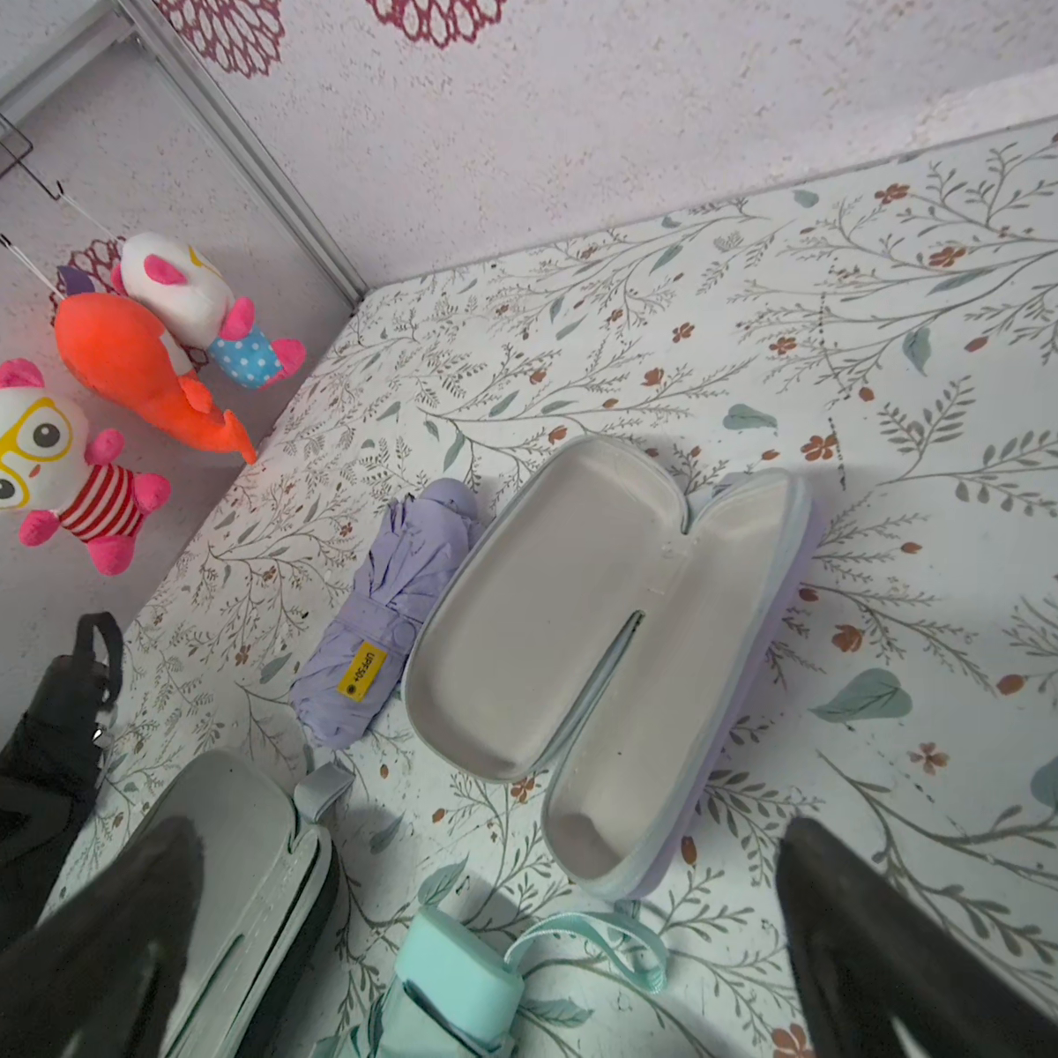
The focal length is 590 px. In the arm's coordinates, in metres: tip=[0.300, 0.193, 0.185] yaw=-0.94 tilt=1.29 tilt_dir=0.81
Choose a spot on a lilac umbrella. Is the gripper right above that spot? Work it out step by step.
Lilac umbrella: pixel (418, 553)
Spot straight below the gripper: (765, 1008)
Error right in the image: about -0.132 m
Error up in the image: about 0.214 m
Image right, in the arm's axes = (cos(yaw), sin(yaw)) = (cos(-0.94), sin(-0.94)) = (0.590, -0.808)
Image up, in the arm's axes = (-sin(yaw), cos(yaw)) = (0.808, 0.590)
Move = error right * image right + error up * image up = -0.132 * (0.590, -0.808) + 0.214 * (0.808, 0.590) = (0.095, 0.233) m
Target = tip + move = (0.300, 0.193) + (0.095, 0.233) = (0.395, 0.426) m
Distance to move = sqrt(0.095^2 + 0.233^2) = 0.252 m
Lined up (within 0.02 m)? 0.252 >= 0.02, so no
